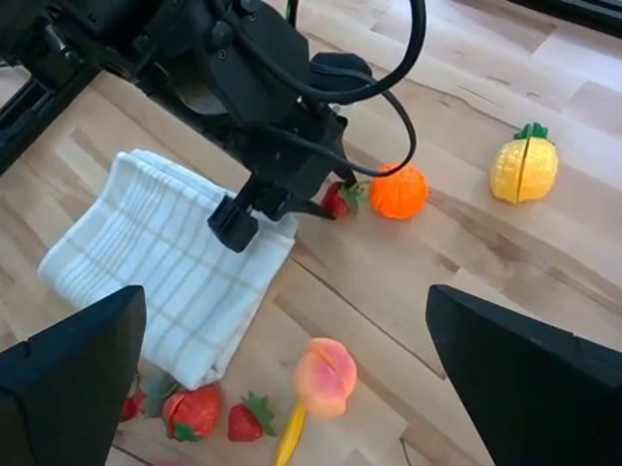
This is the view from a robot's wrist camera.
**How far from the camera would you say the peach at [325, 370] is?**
Roughly 33.2 cm.

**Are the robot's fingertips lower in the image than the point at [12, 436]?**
No.

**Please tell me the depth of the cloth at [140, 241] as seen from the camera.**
Roughly 44.6 cm from the viewpoint.

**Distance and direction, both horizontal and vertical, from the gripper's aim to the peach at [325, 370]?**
4.2 cm right and 16.4 cm down in the gripper's own frame.

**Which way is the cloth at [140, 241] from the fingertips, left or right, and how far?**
13.6 cm left to line up with the cloth at [140, 241].

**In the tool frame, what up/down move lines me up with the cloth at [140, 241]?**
For the arm to point straight at the cloth at [140, 241], its up/down shift in the end effector's frame is 11.2 cm down.

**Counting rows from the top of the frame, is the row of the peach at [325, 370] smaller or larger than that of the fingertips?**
The row number is larger for the peach at [325, 370].

